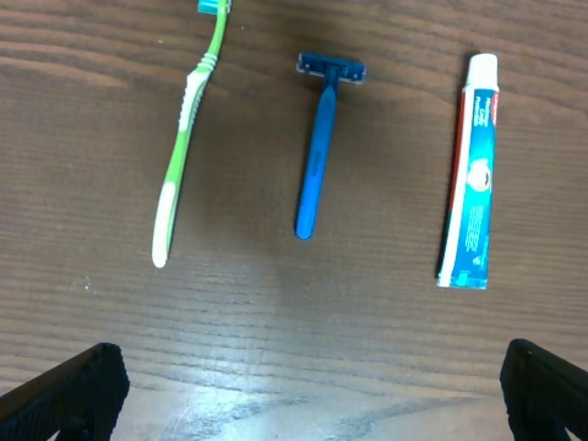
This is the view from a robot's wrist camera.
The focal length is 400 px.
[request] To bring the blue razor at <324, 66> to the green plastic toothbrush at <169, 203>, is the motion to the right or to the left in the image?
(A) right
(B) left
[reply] (B) left
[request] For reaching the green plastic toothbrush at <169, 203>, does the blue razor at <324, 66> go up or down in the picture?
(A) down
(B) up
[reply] (A) down
